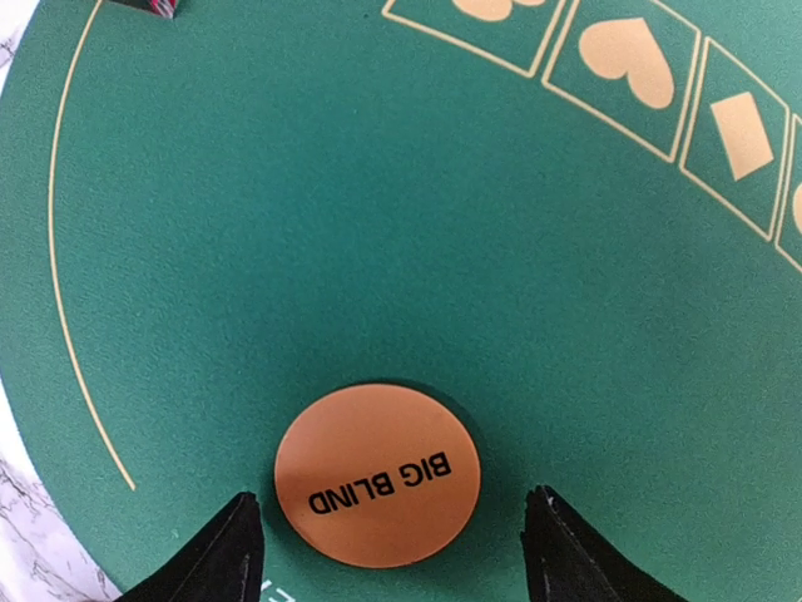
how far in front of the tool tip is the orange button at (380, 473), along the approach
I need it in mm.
5
